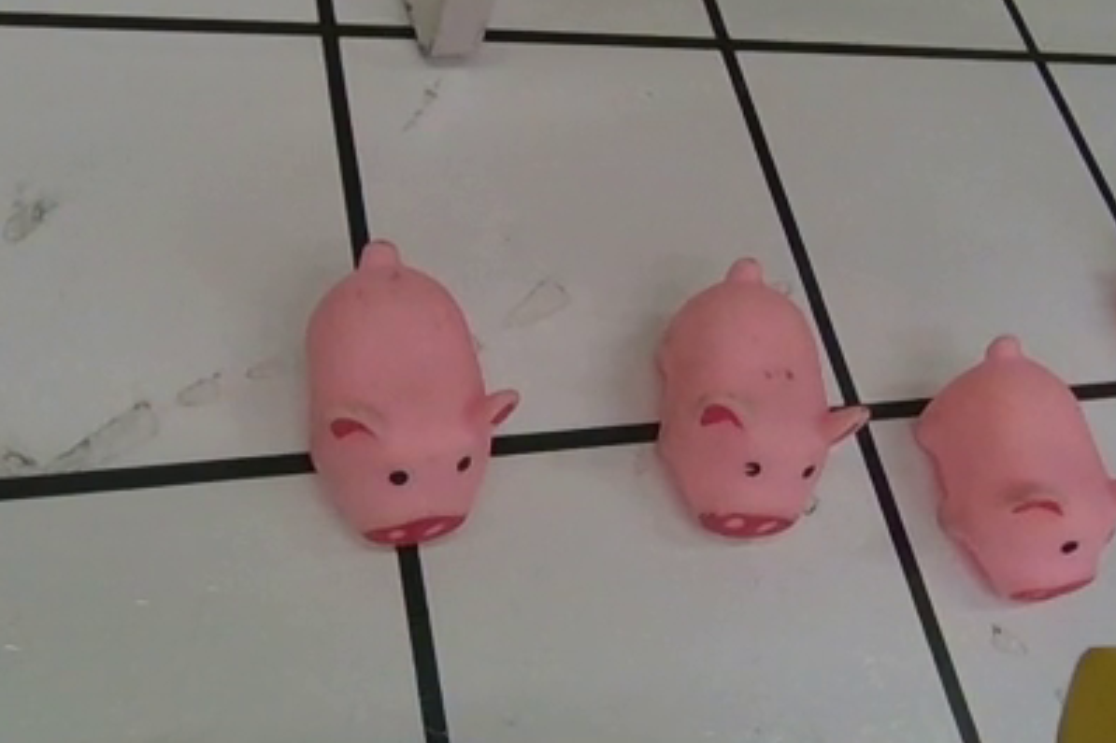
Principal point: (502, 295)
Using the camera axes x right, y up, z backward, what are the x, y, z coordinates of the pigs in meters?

(-0.016, -0.017, -0.179)

